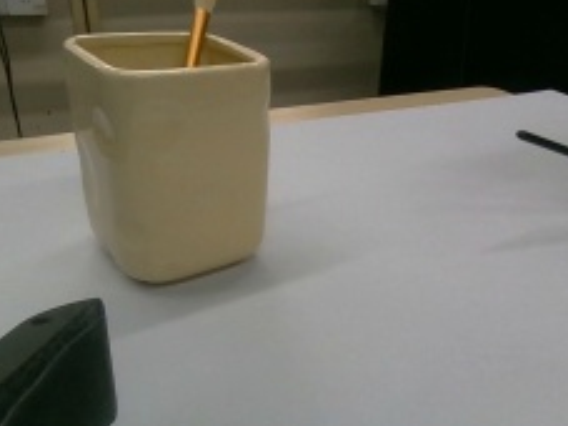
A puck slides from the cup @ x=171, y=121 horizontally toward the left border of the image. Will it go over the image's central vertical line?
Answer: no
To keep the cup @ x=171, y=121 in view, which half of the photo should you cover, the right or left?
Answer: right
